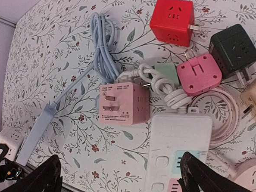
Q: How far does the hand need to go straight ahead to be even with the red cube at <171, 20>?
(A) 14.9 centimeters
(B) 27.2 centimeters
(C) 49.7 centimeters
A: (A) 14.9 centimeters
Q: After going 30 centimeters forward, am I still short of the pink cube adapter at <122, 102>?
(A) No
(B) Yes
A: (A) No
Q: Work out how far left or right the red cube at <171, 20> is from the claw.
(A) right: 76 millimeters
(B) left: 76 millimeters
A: (A) right: 76 millimeters
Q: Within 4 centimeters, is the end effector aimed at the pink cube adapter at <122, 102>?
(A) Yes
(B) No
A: (A) Yes
